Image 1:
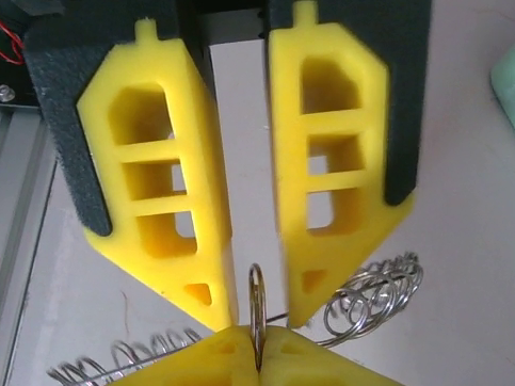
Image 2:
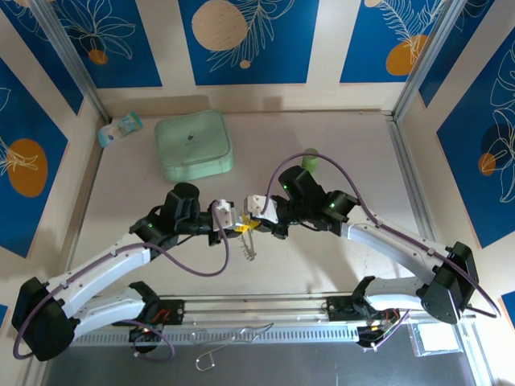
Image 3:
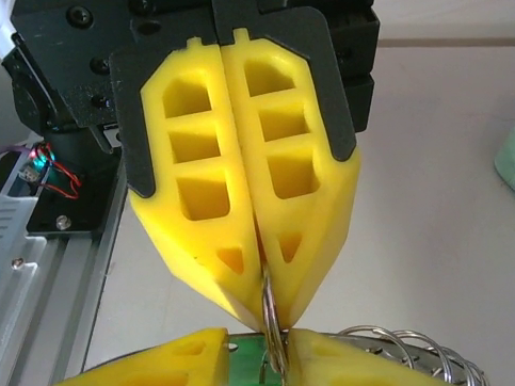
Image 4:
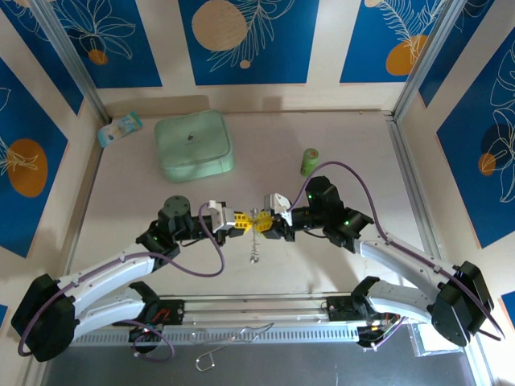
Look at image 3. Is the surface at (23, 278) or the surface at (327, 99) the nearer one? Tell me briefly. The surface at (327, 99) is closer.
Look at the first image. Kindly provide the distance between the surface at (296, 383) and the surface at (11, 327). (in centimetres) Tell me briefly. Straight line: 26.3 cm.
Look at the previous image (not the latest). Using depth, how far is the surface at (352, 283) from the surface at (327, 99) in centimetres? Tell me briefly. It comes to 27.9 cm.
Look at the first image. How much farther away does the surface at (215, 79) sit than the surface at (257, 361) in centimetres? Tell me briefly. I'd say 30.0 cm.
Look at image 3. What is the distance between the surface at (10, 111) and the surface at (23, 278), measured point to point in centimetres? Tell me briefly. Close to 26.8 cm.
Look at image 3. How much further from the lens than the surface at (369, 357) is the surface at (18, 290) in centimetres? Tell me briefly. It's 26.4 cm farther away.
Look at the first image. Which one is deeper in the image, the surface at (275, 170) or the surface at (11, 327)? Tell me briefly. The more distant is the surface at (11, 327).
